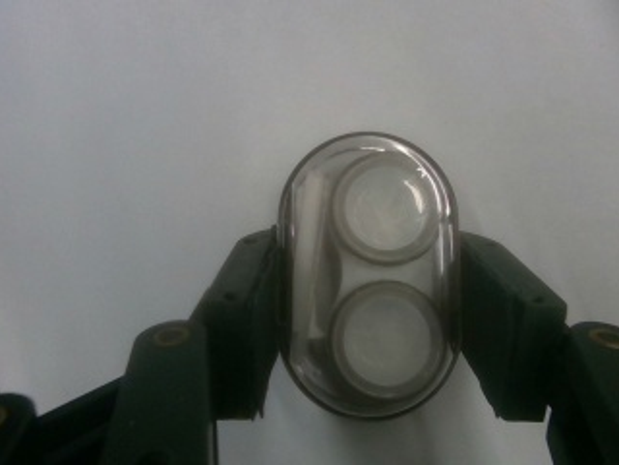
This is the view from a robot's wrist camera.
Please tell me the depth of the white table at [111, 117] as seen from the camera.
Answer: ~124 millimetres.
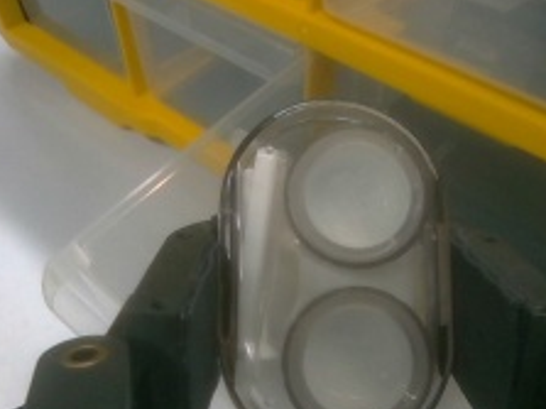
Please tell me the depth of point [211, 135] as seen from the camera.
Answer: ~170 millimetres.
